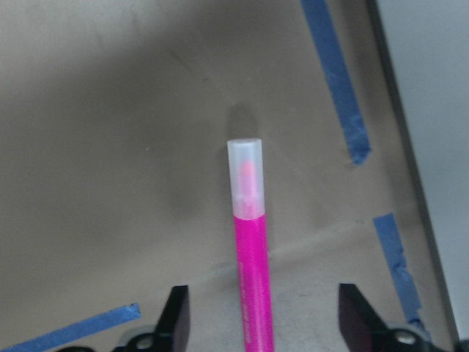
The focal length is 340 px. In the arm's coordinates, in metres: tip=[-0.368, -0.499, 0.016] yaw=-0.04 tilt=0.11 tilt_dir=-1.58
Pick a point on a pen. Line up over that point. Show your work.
Pen: at (245, 152)
Spot straight below the gripper: (260, 282)
Gap right in the image ≈ -0.007 m
Gap up in the image ≈ 0.068 m
Image right, in the arm's axes = (cos(yaw), sin(yaw)) = (cos(-0.04), sin(-0.04)) = (0.999, -0.040)
Image up, in the arm's axes = (-sin(yaw), cos(yaw)) = (0.040, 0.999)
Move = gap right · image right + gap up · image up = -0.007 · (0.999, -0.040) + 0.068 · (0.040, 0.999) = (-0.004, 0.068) m
New position = tip + move = (-0.368, -0.499) + (-0.004, 0.068) = (-0.372, -0.431) m
Length of the move = √((-0.004)² + 0.068²) = 0.068 m
Lined up before the move (within 0.02 m)? 0.068 ≥ 0.02, so no
